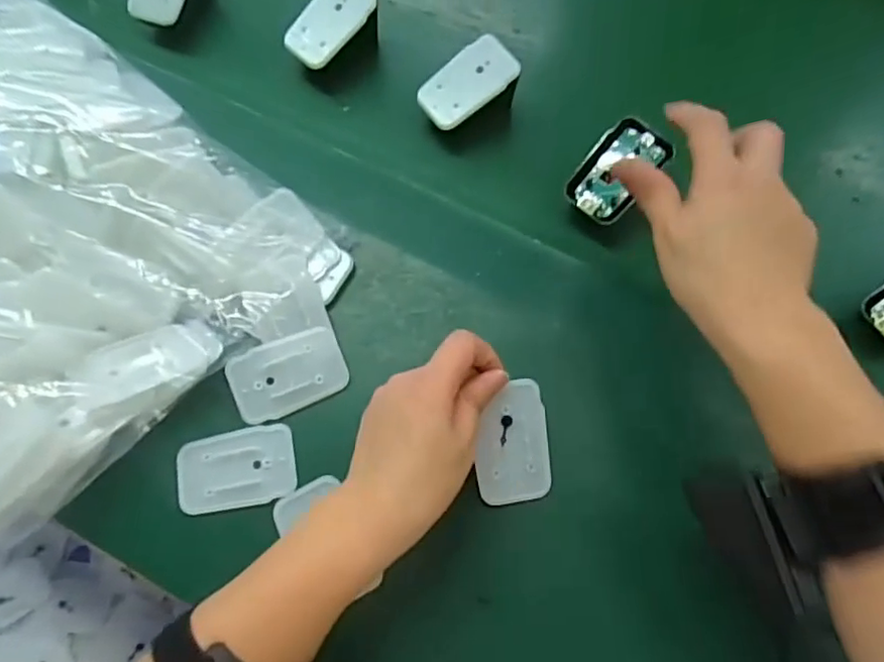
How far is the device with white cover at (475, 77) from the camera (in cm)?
44.1
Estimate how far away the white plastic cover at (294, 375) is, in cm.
37.8
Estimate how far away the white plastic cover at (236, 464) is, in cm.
36.6
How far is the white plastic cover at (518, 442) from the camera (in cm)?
35.8
